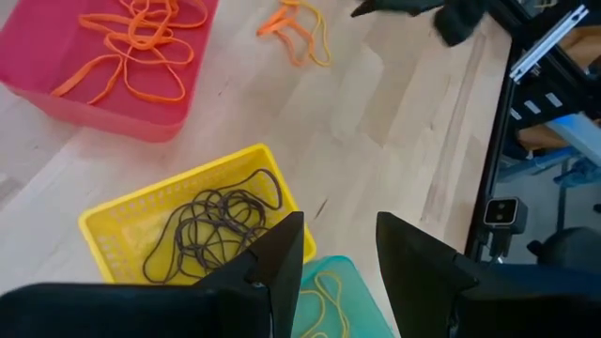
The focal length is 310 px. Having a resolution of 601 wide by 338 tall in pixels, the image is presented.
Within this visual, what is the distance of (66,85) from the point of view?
0.26 m

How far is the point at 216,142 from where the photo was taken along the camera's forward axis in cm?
31.6

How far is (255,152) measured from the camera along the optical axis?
0.28 m

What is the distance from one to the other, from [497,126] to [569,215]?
2013 mm

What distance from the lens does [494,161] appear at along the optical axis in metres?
0.51

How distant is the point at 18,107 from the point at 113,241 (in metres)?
0.14

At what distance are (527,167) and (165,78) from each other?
1148mm

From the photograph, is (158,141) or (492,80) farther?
(492,80)

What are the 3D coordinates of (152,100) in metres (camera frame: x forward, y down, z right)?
(0.295, -0.070, -0.147)

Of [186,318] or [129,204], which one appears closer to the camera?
[186,318]

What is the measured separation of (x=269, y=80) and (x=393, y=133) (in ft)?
0.62

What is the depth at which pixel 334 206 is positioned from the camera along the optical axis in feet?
1.18

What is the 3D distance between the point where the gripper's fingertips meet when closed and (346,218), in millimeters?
259

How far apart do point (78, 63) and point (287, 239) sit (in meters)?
0.30

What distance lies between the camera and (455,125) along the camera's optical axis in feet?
1.61

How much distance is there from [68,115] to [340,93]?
0.29m

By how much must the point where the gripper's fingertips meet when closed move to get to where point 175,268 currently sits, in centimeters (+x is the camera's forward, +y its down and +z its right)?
(16.3, 6.7, -12.5)

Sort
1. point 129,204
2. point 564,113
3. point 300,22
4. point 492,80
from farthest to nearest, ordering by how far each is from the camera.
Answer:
point 564,113 → point 492,80 → point 300,22 → point 129,204

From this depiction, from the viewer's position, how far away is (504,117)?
555 millimetres

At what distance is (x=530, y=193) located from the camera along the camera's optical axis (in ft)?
5.95

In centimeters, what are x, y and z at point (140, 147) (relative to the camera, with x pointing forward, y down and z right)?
(28.4, -2.3, -15.3)

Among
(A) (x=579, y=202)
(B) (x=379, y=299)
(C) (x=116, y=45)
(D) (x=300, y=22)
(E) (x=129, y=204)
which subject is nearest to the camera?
(E) (x=129, y=204)

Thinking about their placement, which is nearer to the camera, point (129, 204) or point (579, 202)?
point (129, 204)

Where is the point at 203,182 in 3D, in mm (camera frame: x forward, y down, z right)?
(275, 9, -90)

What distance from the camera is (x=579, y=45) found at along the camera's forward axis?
1.00m

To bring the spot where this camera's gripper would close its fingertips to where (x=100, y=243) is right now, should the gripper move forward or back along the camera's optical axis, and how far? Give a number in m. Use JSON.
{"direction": "forward", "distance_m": 0.105}

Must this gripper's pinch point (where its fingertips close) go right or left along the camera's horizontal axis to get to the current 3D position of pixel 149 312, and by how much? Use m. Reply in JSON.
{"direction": "left", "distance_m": 0.028}
